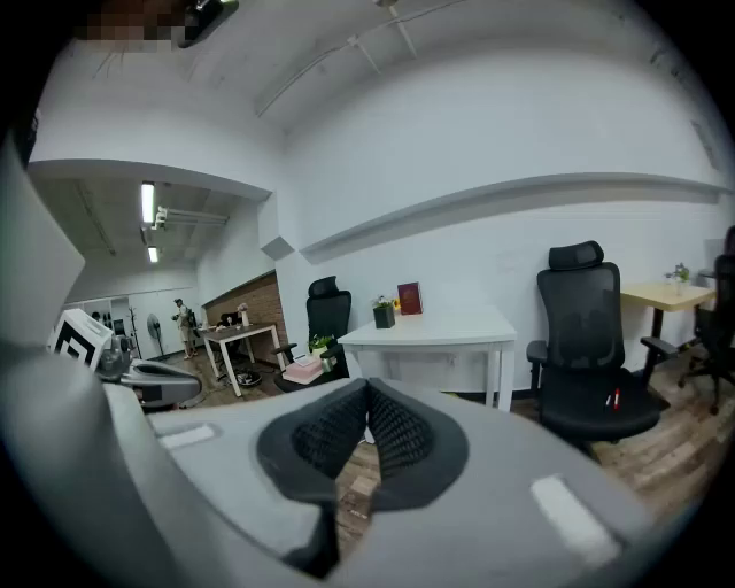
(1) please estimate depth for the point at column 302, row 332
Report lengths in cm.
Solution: approximately 167.6 centimeters
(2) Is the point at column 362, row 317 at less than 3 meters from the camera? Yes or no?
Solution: yes
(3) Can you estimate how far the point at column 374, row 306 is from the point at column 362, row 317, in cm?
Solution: approximately 27.9 centimeters
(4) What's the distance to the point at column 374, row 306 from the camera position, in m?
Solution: approximately 1.285 meters
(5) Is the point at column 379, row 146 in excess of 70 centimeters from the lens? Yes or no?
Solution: yes
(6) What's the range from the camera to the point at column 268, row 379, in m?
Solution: approximately 2.072 meters
